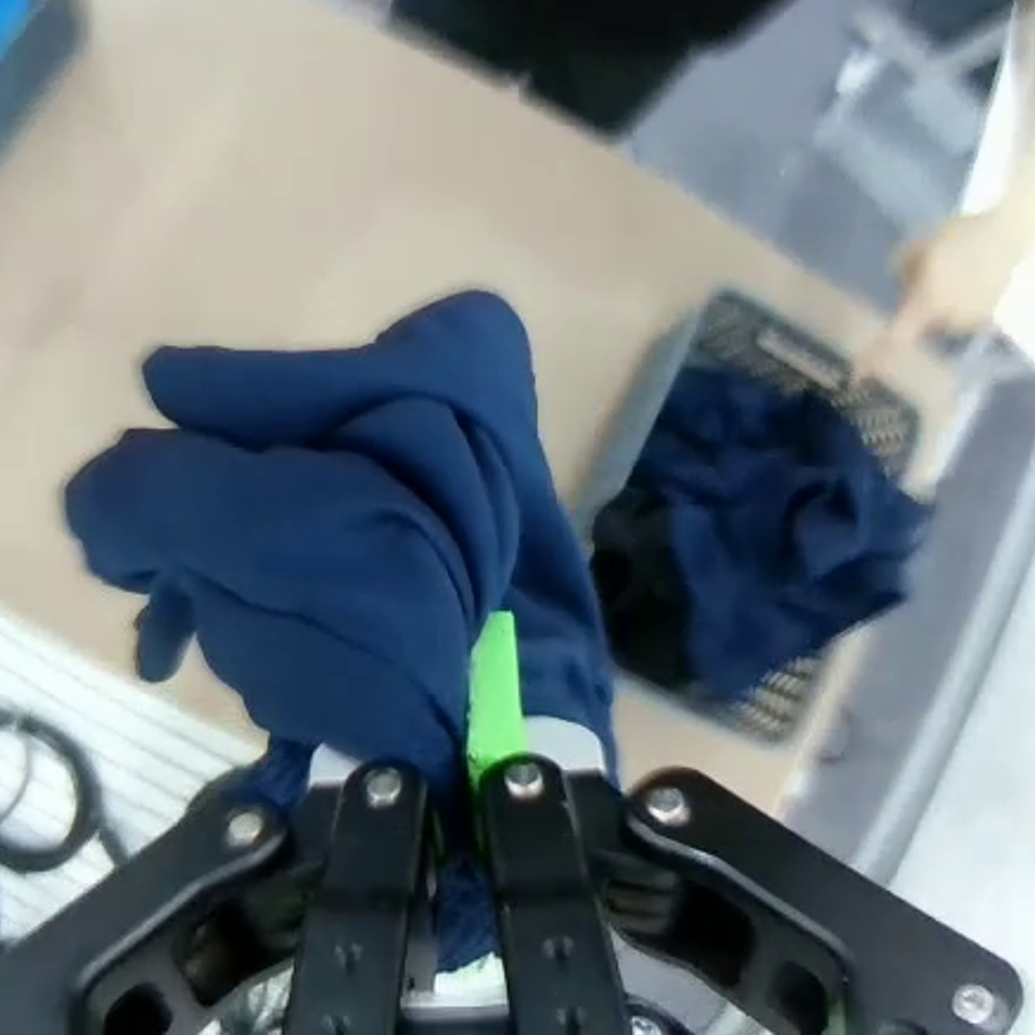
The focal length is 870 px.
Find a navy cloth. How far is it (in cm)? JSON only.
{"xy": [756, 536], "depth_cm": 57.1}
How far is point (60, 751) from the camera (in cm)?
77.0
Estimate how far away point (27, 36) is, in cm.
55.6
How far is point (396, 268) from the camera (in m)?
0.701
